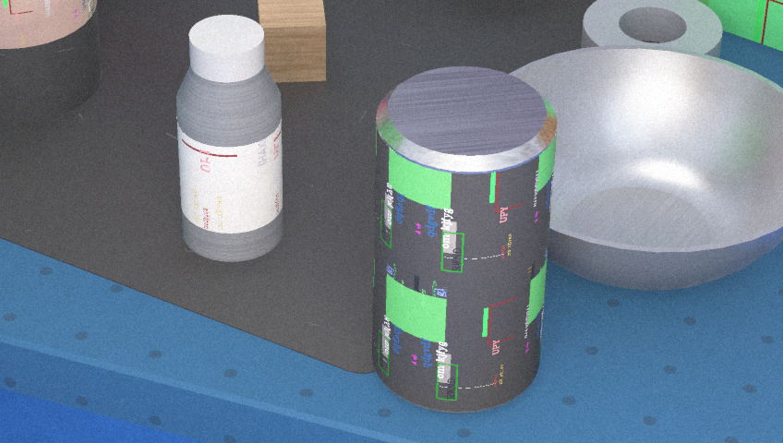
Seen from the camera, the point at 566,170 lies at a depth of 983 mm.
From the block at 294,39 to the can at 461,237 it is 252 mm.
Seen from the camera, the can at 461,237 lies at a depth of 812 mm.
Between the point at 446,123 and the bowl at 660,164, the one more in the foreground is the point at 446,123.
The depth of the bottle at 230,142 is 906 mm.
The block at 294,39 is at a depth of 1037 mm.
